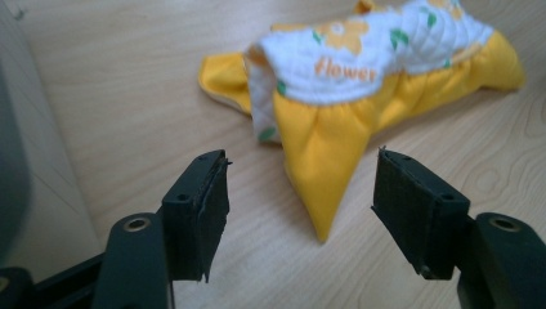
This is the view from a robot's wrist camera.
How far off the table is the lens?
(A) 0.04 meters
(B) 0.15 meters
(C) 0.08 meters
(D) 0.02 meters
B
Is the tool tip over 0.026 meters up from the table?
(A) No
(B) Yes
B
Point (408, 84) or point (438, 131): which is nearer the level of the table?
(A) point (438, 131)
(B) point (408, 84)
A
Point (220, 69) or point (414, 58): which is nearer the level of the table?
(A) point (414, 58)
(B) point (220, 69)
B
